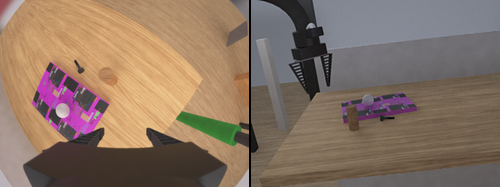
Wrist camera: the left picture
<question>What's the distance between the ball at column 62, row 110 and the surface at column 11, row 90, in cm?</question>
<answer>41.2cm</answer>
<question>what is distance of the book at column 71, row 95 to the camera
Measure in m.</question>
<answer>0.270m</answer>
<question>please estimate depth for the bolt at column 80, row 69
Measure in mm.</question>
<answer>267mm</answer>
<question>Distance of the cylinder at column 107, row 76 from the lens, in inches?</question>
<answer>8.1in</answer>
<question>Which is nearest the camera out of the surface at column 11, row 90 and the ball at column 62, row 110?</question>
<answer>the ball at column 62, row 110</answer>
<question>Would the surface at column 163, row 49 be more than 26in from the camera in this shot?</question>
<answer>no</answer>
